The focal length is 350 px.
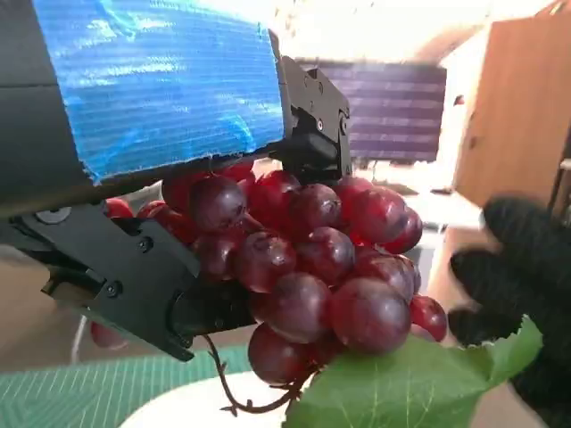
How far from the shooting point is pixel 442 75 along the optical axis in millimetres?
1220

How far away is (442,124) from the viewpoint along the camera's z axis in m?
1.285

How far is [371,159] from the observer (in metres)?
1.347

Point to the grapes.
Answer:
(312,268)

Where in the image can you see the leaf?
(419, 384)
